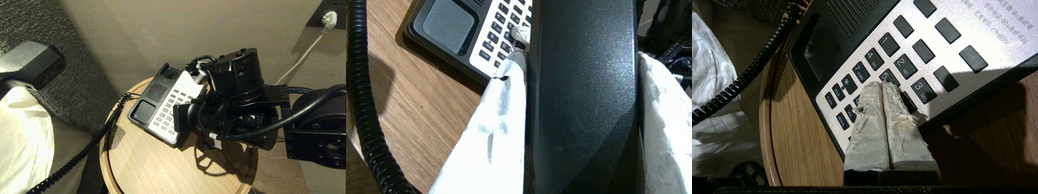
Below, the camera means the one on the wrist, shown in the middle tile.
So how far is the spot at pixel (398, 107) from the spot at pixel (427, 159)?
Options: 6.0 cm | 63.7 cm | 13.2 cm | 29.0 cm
6.0 cm
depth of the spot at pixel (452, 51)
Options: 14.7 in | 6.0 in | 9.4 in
14.7 in
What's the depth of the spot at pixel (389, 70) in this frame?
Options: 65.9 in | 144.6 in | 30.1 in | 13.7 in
13.7 in
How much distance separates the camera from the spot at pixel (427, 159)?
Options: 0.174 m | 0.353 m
0.353 m
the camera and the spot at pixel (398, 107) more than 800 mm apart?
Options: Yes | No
No
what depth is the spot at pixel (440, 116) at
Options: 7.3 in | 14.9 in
14.9 in
